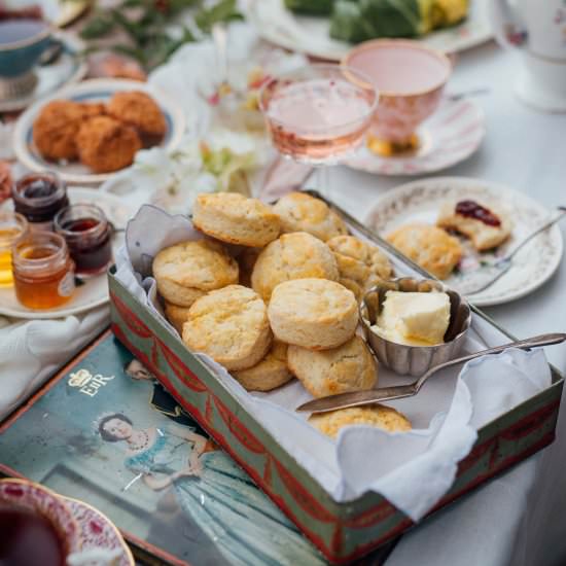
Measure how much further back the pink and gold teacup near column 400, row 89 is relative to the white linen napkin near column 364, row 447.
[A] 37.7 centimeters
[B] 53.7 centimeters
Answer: A
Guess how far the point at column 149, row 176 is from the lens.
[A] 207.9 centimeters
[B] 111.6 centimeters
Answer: B
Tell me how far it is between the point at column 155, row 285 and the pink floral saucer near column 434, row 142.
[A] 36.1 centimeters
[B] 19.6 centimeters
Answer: A
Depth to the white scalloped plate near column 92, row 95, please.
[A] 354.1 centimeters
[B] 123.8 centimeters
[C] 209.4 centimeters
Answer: B
